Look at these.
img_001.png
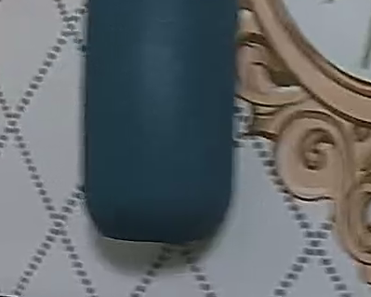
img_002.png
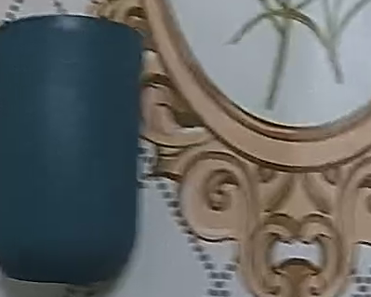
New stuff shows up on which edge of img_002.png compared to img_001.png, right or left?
right
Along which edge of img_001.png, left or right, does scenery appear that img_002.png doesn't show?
left
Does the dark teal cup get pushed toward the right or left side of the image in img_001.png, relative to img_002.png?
right
